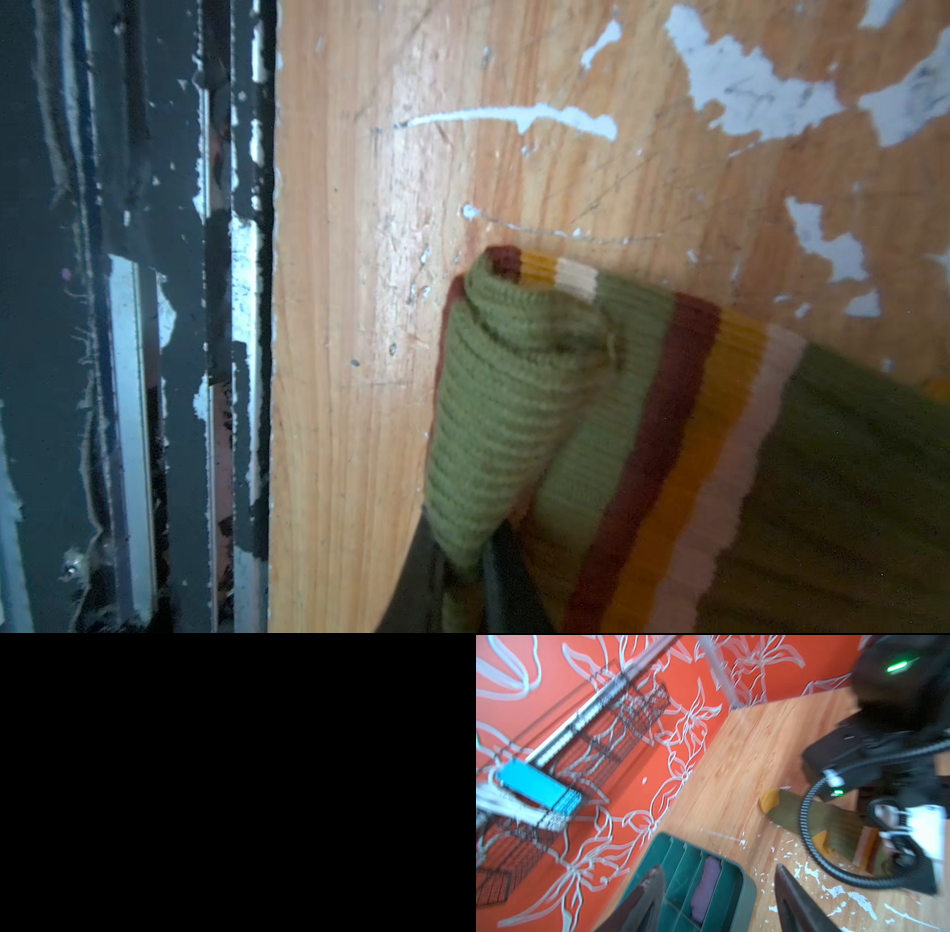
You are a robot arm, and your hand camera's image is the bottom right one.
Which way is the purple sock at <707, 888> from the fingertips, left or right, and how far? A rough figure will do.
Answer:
Left by 17 mm
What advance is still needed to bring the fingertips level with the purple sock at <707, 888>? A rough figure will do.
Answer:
145 mm
